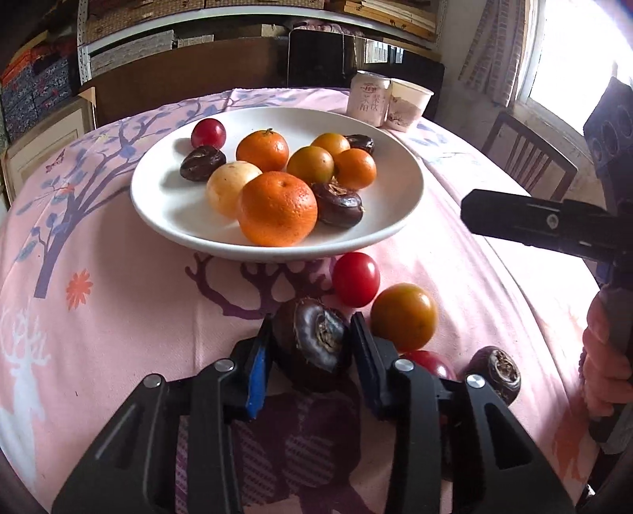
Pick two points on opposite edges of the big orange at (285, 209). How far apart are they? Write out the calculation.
True span: about 4.4 cm
Edge pixels: (236, 209), (317, 209)
Span in pixels = 317 - 236 = 81 px
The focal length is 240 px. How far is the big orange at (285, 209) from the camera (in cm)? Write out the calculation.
Distance from the camera = focal length * true span / span in pixels = 240 * 4.4 / 81 = 13.0 cm
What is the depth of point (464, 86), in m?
0.934
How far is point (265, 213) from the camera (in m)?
0.121
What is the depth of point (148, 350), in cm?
10.6
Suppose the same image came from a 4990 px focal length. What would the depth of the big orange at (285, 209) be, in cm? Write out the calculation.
Distance from the camera = focal length * true span / span in pixels = 4990 * 4.4 / 81 = 271.1 cm
